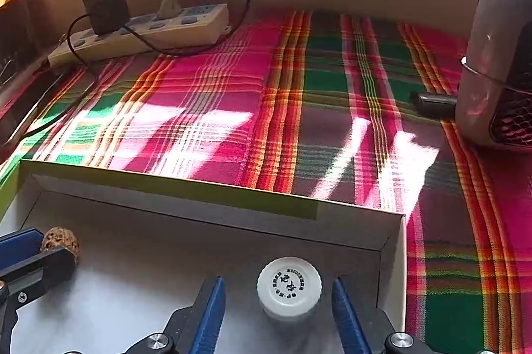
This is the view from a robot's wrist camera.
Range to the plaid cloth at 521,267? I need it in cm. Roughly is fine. 14cm
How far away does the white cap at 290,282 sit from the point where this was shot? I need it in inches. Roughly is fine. 5in
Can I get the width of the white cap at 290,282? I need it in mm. 26mm
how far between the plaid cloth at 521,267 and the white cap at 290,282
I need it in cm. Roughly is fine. 14cm
